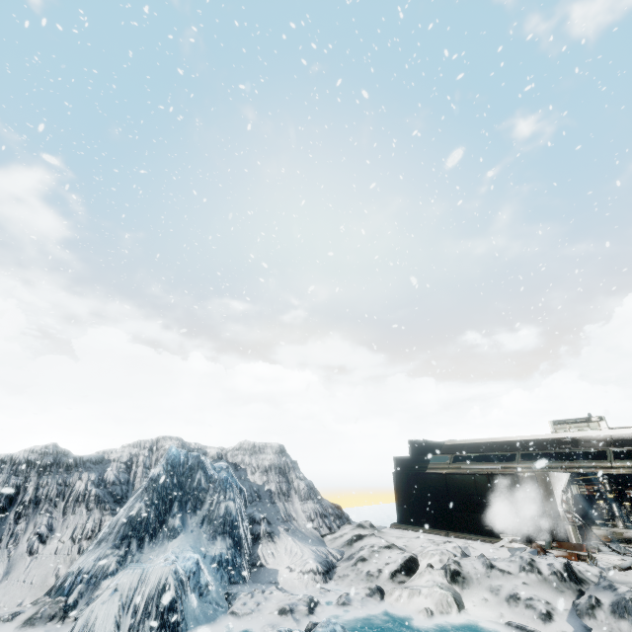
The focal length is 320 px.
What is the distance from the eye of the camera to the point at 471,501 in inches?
636

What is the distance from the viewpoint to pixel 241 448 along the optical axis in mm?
21250

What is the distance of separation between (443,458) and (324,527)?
794 centimetres

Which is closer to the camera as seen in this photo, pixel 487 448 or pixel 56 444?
pixel 56 444

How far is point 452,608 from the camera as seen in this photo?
9812 mm

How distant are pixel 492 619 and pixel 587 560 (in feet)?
15.8

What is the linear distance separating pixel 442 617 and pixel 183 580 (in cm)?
804

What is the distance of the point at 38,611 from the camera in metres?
9.57

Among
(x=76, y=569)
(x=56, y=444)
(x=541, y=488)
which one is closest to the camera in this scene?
(x=76, y=569)

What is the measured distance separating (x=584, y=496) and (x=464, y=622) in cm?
1535

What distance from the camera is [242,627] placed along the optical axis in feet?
30.3

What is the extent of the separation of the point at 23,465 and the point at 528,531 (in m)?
23.2

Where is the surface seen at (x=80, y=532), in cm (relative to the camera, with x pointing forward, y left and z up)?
(1364, 1017, -936)

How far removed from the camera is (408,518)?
18422 millimetres

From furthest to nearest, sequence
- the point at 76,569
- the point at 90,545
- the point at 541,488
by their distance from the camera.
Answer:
the point at 541,488 > the point at 90,545 > the point at 76,569

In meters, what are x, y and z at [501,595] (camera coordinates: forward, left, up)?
(10.06, -5.90, -8.91)

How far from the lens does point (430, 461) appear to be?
19188 millimetres

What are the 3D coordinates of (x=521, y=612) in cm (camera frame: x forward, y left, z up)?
(930, -606, -874)

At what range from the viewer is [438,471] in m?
18.0

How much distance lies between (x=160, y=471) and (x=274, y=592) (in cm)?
810

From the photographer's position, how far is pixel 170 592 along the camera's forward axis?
9219 millimetres

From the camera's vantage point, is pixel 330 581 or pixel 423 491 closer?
pixel 330 581

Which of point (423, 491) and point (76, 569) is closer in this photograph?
point (76, 569)
